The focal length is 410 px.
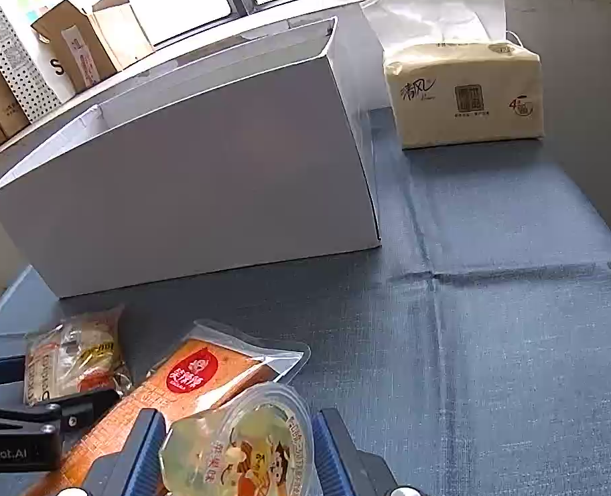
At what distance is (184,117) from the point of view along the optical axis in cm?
21.3

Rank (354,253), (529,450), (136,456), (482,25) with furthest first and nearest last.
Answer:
(482,25) > (354,253) > (529,450) > (136,456)

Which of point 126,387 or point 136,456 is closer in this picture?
point 136,456

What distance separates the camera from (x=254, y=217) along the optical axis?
0.824 feet

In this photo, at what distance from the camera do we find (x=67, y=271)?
0.30m

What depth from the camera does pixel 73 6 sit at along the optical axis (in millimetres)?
646

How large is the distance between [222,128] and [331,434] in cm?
17.1

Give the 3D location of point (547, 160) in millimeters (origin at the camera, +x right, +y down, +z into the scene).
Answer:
(195, -76, 286)

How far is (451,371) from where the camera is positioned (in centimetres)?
17.1

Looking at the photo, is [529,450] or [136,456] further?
[529,450]

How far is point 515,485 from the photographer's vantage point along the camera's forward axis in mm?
121

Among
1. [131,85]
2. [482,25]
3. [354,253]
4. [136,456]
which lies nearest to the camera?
[136,456]

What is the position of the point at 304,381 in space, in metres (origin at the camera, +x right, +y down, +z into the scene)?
(0.000, 0.063, 0.189)

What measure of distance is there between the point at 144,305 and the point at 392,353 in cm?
18.0

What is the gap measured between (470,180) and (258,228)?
0.530ft

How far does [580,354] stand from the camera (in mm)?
155

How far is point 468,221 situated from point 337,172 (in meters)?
0.09

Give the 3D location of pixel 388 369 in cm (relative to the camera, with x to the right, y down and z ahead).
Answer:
(4.0, 5.4, 18.1)

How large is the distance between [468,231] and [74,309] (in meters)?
0.31

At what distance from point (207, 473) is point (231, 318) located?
156mm

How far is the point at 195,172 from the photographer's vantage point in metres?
0.23

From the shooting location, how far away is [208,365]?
0.18 m

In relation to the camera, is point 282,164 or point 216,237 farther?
point 216,237
